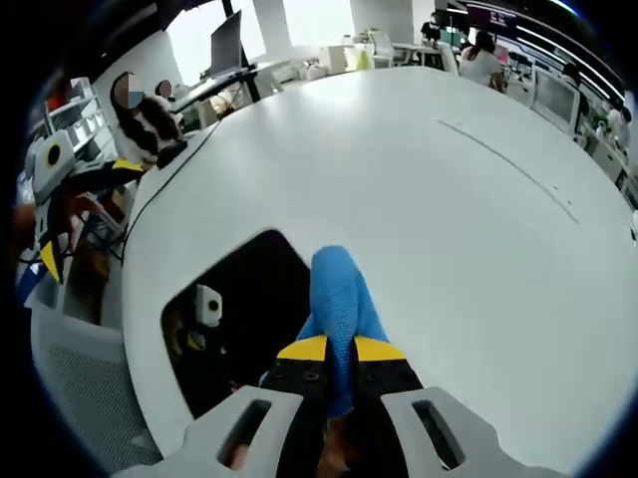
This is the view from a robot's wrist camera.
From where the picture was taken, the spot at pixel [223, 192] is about 24.7 cm away.
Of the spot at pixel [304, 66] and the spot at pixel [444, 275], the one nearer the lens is the spot at pixel [444, 275].
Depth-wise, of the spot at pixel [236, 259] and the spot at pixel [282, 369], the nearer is the spot at pixel [282, 369].
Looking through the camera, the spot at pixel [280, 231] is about 19.3 cm away.
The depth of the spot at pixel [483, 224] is 16.5 cm.
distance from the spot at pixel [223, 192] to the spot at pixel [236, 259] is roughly 12.0 cm
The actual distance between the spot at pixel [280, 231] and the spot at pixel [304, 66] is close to 515.1 cm.
